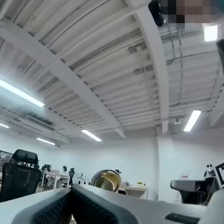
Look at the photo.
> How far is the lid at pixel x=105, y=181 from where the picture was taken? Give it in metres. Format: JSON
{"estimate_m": 0.37}
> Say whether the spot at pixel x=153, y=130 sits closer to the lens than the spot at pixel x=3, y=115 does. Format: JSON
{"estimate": false}
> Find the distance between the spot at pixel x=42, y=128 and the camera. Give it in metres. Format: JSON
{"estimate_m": 3.40}
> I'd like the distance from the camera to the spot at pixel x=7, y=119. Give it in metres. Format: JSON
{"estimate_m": 2.72}
